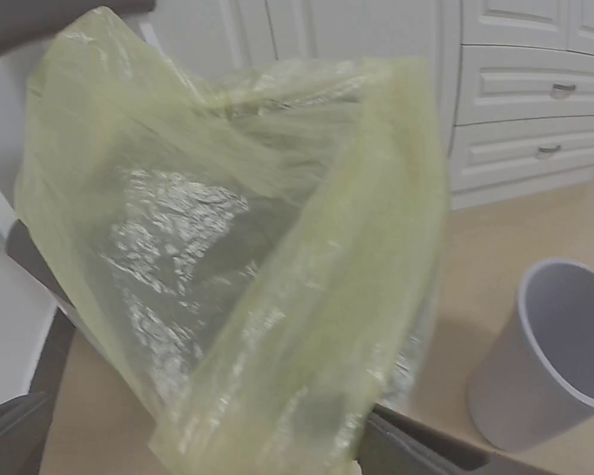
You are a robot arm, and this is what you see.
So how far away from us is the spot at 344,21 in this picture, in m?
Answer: 0.510 m
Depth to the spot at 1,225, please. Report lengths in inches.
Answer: 8.7 in
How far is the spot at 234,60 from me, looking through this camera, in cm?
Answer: 50.1 cm
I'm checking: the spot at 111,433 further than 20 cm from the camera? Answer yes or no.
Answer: yes
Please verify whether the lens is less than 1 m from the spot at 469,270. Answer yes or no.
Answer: yes
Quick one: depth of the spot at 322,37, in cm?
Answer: 51.8 cm
